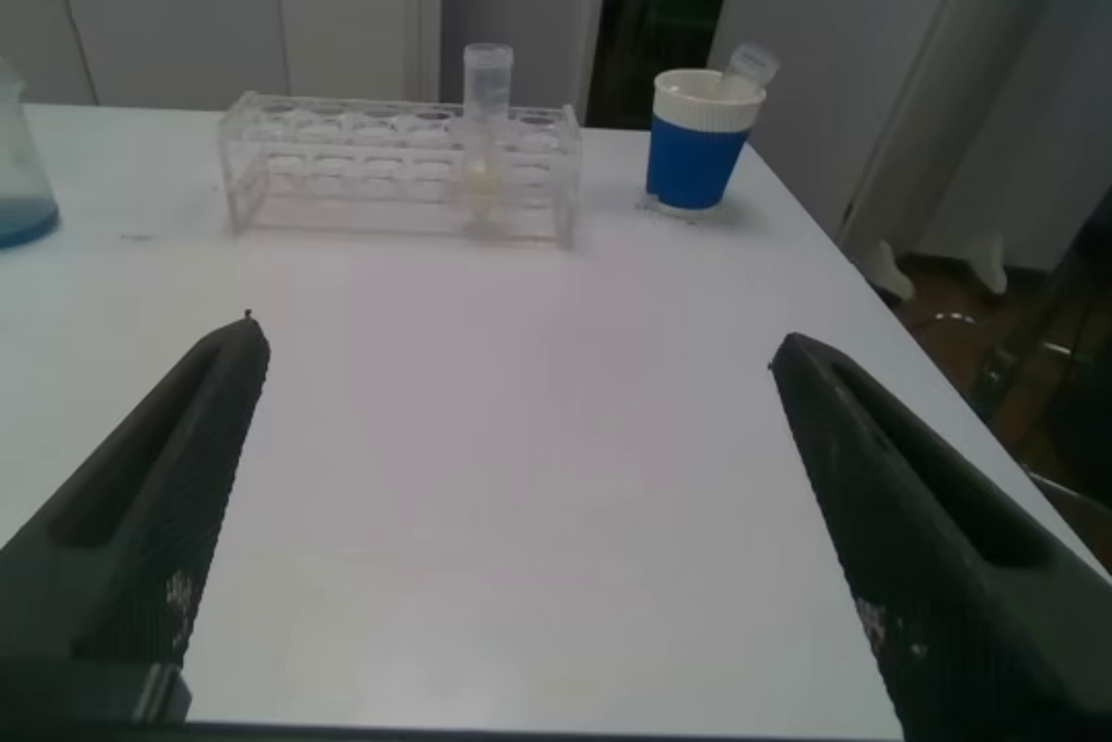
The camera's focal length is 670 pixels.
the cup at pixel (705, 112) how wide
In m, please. 0.064 metres
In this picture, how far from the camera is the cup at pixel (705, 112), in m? 0.455 metres
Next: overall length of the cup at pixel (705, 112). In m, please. 0.104 metres
